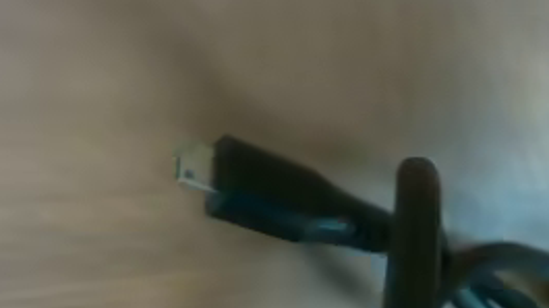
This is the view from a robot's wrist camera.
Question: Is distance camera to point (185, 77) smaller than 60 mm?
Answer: no

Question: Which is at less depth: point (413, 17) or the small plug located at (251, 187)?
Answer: the small plug located at (251, 187)

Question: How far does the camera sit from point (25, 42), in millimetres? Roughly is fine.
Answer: around 124 mm

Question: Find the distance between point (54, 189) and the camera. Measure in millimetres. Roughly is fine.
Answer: around 125 mm

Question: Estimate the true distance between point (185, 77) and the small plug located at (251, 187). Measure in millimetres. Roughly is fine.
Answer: around 24 mm

